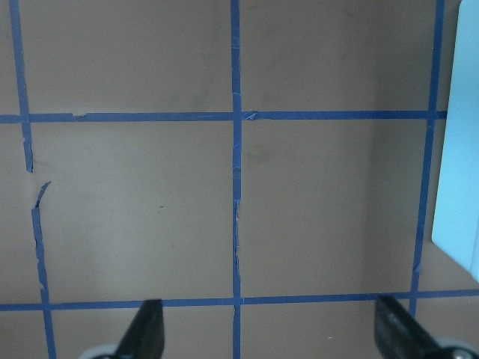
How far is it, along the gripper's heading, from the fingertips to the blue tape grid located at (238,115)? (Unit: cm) 26.5 centimetres
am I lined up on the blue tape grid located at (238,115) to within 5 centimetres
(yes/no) No
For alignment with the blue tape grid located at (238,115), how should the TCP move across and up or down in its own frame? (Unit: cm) 1.6 centimetres left, then 10.5 centimetres up
